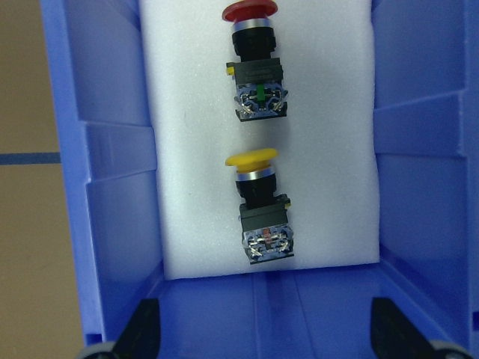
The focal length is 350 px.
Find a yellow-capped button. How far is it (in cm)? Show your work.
Location: (251, 161)
Edges: (230, 165), (276, 156)
Size in pixels = sqrt((276 - 230)**2 + (165 - 156)**2) = 47 px
True size ~ 3.4 cm
Depth = focal length * true size / size in pixels = 350 * 3.4 / 47 = 25.3 cm
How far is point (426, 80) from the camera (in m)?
0.19
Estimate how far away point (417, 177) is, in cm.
20.4
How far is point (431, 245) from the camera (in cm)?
19.3
